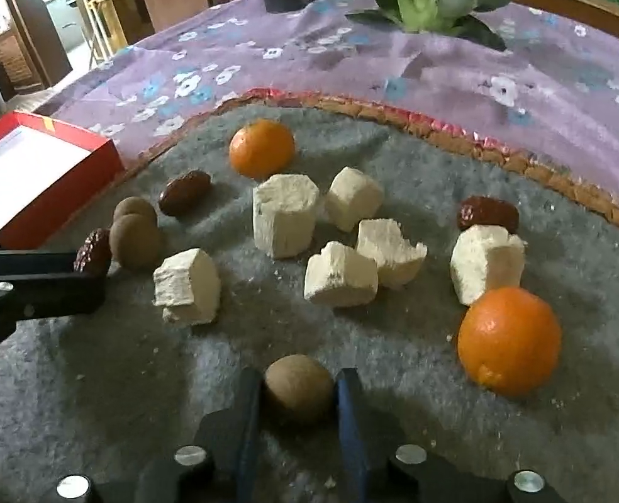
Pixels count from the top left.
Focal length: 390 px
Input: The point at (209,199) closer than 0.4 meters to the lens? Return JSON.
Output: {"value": true}
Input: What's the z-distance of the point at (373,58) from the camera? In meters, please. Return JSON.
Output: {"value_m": 0.302}
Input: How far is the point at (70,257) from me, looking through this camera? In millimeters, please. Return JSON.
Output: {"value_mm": 158}
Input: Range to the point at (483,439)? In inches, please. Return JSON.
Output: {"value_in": 4.2}
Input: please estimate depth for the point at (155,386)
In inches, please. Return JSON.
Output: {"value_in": 5.0}
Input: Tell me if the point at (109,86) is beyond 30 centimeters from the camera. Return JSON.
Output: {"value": true}
